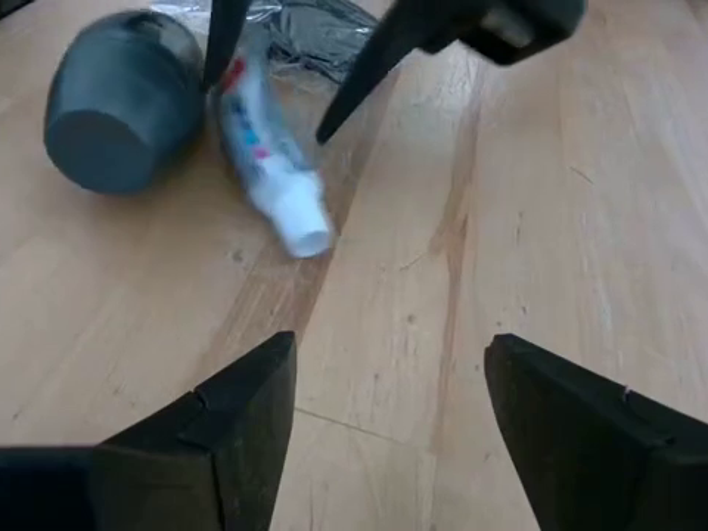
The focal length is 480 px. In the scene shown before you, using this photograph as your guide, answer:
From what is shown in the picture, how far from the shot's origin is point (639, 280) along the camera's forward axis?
0.20 m

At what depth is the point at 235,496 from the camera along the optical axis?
6.6cm

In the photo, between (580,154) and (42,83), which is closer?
(42,83)

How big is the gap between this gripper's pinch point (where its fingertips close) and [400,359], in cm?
4.3

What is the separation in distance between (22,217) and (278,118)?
9.3 centimetres

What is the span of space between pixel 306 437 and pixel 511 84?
239 mm

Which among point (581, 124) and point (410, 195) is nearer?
point (410, 195)

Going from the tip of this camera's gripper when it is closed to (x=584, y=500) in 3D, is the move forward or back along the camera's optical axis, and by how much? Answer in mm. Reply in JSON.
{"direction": "back", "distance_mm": 38}

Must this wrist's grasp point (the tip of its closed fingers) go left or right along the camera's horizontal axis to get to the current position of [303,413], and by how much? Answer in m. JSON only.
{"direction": "left", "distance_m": 0.022}

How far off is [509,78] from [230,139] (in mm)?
187

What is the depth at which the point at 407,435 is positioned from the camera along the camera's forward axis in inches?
5.35

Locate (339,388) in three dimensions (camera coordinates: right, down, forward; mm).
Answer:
(-4, 36, 141)

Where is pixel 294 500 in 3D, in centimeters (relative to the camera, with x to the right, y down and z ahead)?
(-1.5, 5.9, 11.9)

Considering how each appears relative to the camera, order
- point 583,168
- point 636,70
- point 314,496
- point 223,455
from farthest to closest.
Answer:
1. point 636,70
2. point 583,168
3. point 314,496
4. point 223,455

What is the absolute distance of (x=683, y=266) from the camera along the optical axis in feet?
0.69

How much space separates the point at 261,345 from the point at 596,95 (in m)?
0.29

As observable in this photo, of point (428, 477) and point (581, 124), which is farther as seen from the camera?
point (581, 124)

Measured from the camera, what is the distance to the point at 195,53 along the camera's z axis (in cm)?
16.8

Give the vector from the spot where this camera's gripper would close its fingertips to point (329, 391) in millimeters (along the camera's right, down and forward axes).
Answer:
(-15, 17, 30)

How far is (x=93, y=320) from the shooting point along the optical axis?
13.7cm

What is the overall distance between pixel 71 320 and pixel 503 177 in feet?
0.60

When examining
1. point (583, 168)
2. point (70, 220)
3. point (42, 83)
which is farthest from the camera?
point (583, 168)

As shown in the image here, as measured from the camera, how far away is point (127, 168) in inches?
5.74

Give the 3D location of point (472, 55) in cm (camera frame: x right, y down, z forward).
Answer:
(7.2, -12.8, 29.5)

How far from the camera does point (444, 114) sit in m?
0.25

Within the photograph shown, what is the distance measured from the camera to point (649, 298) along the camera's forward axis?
19.2 cm
